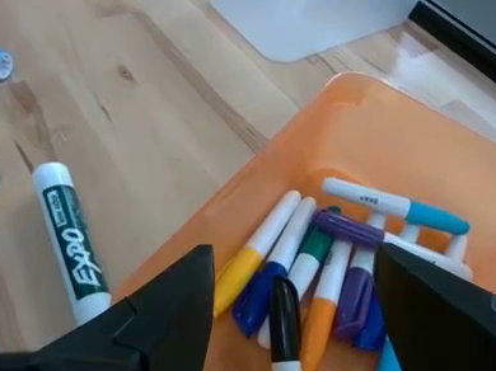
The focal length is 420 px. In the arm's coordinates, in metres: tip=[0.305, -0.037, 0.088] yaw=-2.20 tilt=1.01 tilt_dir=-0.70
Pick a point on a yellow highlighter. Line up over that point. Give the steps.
Yellow highlighter: at (233, 278)
Going straight down, the gripper lands at: (267, 365)
Gap right in the picture: about -0.016 m
Gap up in the picture: about 0.041 m
Picture right, in the arm's axes = (cos(yaw), sin(yaw)) = (cos(-2.20), sin(-2.20)) = (-0.589, -0.808)
Picture up, in the arm's axes = (-sin(yaw), cos(yaw)) = (0.808, -0.589)
Move = gap right * picture right + gap up * picture up = -0.016 * (-0.589, -0.808) + 0.041 * (0.808, -0.589) = (0.043, -0.011) m
New position = tip + move = (0.305, -0.037) + (0.043, -0.011) = (0.348, -0.048) m
Length of the move = sqrt(0.043^2 + (-0.011)^2) = 0.044 m
Lined up before moving (within 0.02 m)? 0.044 >= 0.02, so no
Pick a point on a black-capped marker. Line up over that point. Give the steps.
Black-capped marker: at (284, 311)
Going straight down, the gripper lands at: (267, 365)
Gap right in the picture: about 0.007 m
Gap up in the picture: about 0.021 m
Picture right, in the arm's axes = (cos(yaw), sin(yaw)) = (cos(-2.20), sin(-2.20)) = (-0.589, -0.808)
Picture up, in the arm's axes = (-sin(yaw), cos(yaw)) = (0.808, -0.589)
Move = gap right * picture right + gap up * picture up = 0.007 * (-0.589, -0.808) + 0.021 * (0.808, -0.589) = (0.013, -0.018) m
New position = tip + move = (0.305, -0.037) + (0.013, -0.018) = (0.318, -0.055) m
Length of the move = sqrt(0.013^2 + (-0.018)^2) = 0.022 m
Lined up before moving (within 0.02 m)? 0.022 >= 0.02, so no
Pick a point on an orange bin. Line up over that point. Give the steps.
Orange bin: at (365, 136)
Going straight down, the gripper lands at: (267, 365)
Gap right in the picture: about 0.057 m
Gap up in the picture: about 0.128 m
Picture right, in the arm's axes = (cos(yaw), sin(yaw)) = (cos(-2.20), sin(-2.20)) = (-0.589, -0.808)
Picture up, in the arm's axes = (-sin(yaw), cos(yaw)) = (0.808, -0.589)
Move = gap right * picture right + gap up * picture up = 0.057 * (-0.589, -0.808) + 0.128 * (0.808, -0.589) = (0.070, -0.121) m
New position = tip + move = (0.305, -0.037) + (0.070, -0.121) = (0.375, -0.158) m
Length of the move = sqrt(0.070^2 + (-0.121)^2) = 0.140 m
Lined up before moving (within 0.02 m)? 0.140 >= 0.02, so no
